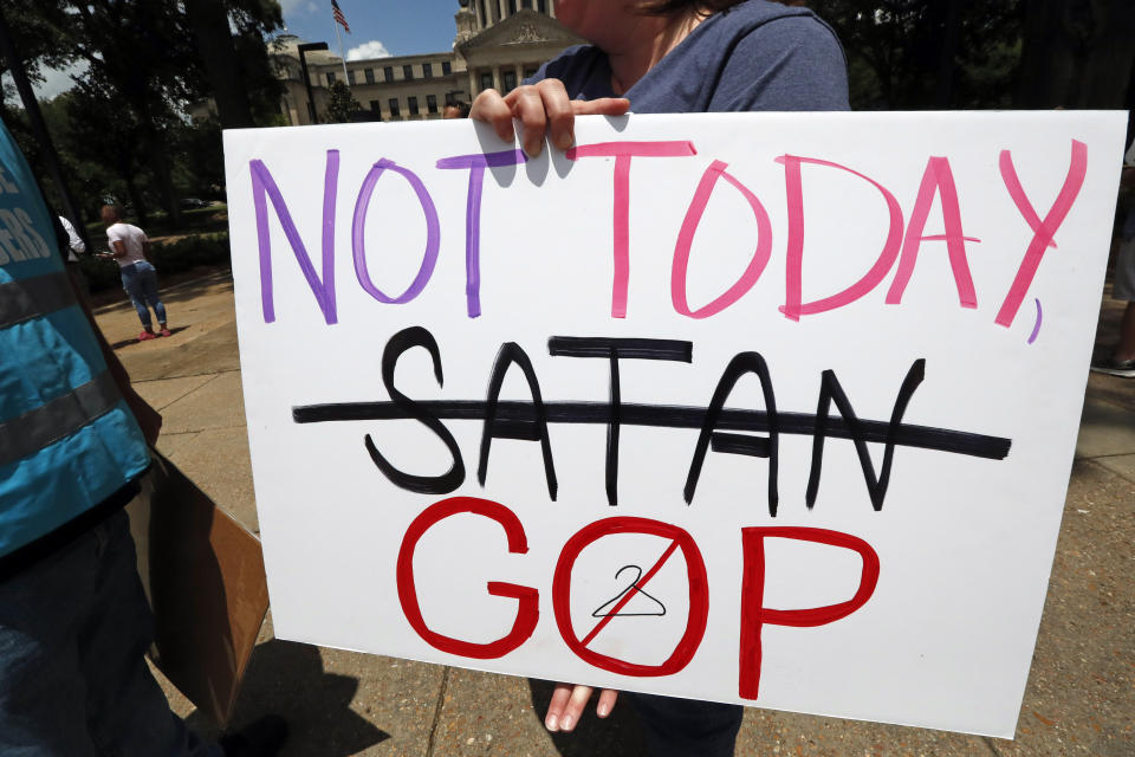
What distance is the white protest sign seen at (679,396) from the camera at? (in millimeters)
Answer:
555 mm
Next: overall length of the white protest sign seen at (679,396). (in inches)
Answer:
27.2 in
